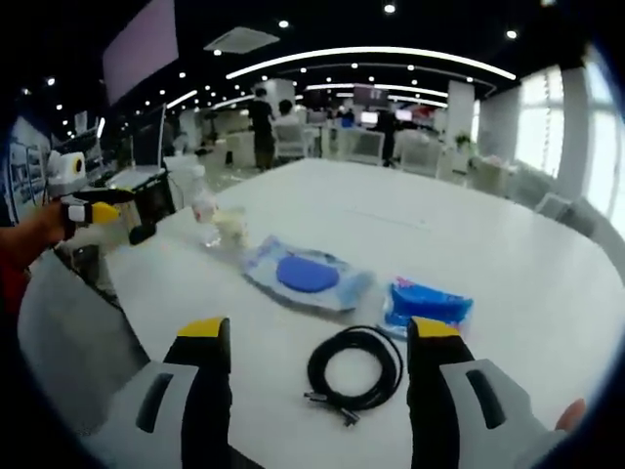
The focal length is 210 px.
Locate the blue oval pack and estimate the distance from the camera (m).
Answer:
(308, 276), 0.336 m

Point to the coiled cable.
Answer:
(356, 369)

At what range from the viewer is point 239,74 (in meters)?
4.21

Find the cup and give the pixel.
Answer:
[230,227]

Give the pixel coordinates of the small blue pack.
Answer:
[428, 303]

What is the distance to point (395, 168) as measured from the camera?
6.922 ft

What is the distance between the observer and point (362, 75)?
4.92m

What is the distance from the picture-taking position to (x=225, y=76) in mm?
4117

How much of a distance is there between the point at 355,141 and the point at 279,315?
2.31m

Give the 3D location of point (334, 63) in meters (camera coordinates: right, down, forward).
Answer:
(0.465, -4.349, 4.118)

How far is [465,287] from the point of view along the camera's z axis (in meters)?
0.30

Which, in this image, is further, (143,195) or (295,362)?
(143,195)

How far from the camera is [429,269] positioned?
355 millimetres

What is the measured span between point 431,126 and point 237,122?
5.76m

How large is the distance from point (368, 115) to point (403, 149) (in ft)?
4.65

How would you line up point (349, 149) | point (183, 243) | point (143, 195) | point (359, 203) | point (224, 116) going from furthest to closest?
1. point (224, 116)
2. point (349, 149)
3. point (143, 195)
4. point (359, 203)
5. point (183, 243)

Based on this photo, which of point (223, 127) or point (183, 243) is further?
point (223, 127)

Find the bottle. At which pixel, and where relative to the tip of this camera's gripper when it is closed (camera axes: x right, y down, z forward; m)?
(204, 213), offset (-0.242, -0.090, 0.254)

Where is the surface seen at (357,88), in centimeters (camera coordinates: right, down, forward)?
(65.1, -224.3, 267.3)

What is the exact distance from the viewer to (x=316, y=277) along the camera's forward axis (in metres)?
0.33

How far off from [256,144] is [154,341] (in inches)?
153.31

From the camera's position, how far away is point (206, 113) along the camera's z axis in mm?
4735
